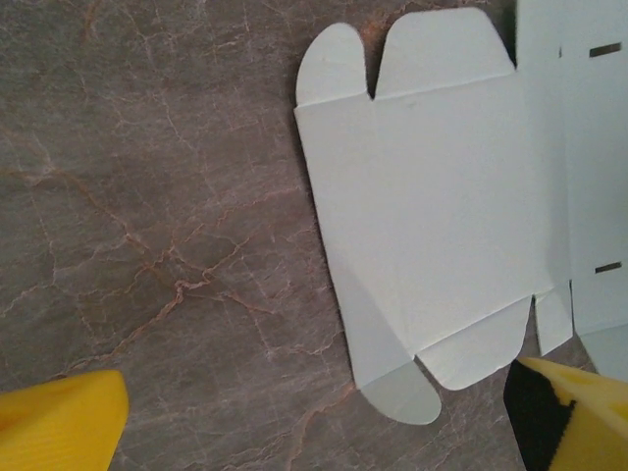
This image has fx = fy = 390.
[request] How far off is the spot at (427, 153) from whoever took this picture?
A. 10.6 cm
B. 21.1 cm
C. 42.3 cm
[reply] B.
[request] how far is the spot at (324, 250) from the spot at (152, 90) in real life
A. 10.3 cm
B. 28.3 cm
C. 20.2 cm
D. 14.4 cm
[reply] A.
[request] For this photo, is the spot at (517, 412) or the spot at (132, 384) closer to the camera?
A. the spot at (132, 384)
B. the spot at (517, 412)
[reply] B.
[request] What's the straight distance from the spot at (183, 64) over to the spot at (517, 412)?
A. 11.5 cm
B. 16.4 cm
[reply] B.
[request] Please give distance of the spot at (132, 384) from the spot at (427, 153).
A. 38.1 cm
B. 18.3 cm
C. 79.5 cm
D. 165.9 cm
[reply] B.
